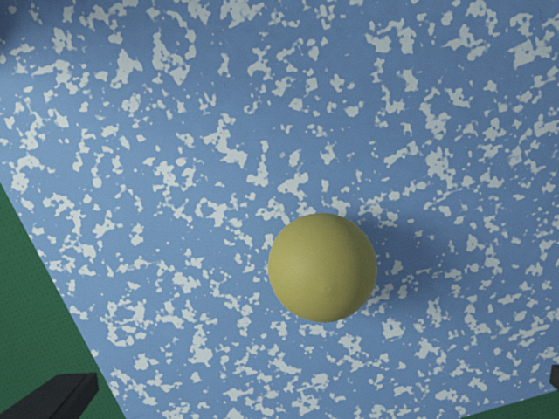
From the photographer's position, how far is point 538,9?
195 millimetres

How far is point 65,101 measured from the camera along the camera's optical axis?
0.692 ft

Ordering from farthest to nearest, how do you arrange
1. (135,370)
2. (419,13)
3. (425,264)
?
(135,370) → (425,264) → (419,13)

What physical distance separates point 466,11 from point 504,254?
0.480 ft

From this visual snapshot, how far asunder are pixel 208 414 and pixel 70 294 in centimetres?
12.8

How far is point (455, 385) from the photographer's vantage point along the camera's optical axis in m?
0.24

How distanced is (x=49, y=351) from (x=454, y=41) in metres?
1.59

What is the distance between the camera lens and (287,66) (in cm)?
20.4

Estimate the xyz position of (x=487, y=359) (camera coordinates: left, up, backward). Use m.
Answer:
(-0.141, -0.102, -0.240)

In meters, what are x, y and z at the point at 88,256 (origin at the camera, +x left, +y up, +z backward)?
(0.125, -0.031, -0.231)

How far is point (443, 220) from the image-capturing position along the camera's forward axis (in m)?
0.22

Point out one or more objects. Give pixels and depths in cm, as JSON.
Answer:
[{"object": "ball", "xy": [322, 267], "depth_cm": 16.8}]

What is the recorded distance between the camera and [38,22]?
0.20 meters

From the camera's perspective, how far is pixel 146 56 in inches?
8.06

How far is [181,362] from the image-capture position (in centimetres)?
24.6

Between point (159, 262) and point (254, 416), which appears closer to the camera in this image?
point (159, 262)

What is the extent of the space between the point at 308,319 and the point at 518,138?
16.3 cm
